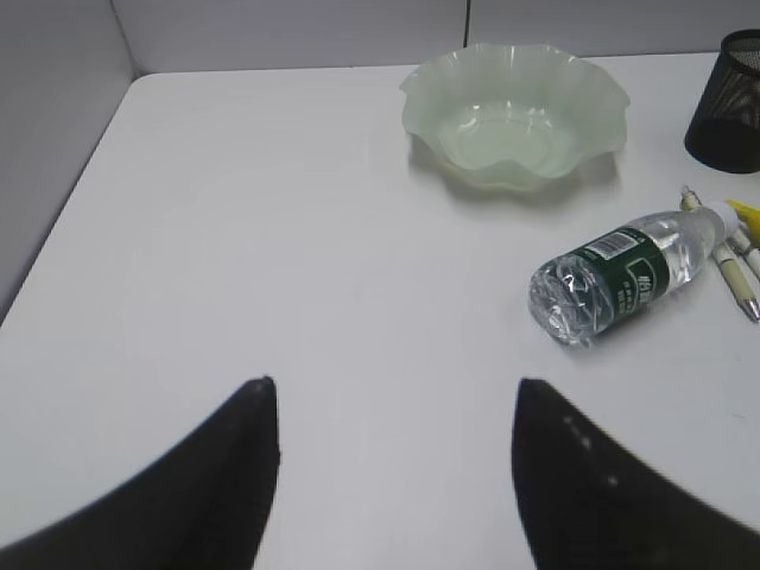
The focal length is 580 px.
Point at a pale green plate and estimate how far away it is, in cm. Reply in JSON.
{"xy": [511, 115], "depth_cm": 62.0}
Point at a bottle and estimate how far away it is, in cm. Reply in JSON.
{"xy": [589, 287], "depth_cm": 39.0}
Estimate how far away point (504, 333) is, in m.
0.431
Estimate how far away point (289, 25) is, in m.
0.671
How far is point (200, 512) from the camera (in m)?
0.076
